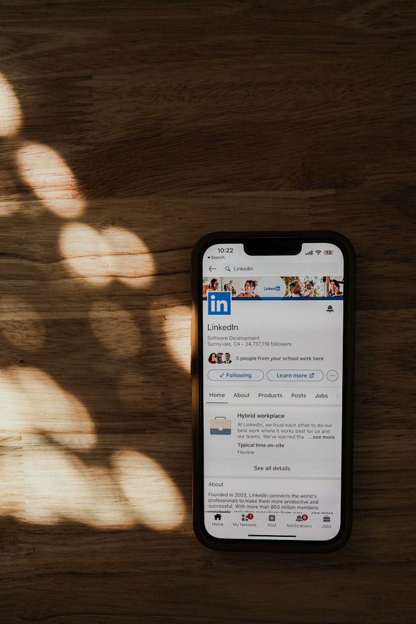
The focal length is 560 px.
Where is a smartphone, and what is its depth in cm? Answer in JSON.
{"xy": [274, 391], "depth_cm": 26.5}
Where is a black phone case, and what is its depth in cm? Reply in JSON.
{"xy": [345, 397], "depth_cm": 26.1}
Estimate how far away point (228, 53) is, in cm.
26.1
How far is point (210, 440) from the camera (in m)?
0.267
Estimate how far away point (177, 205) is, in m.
0.265
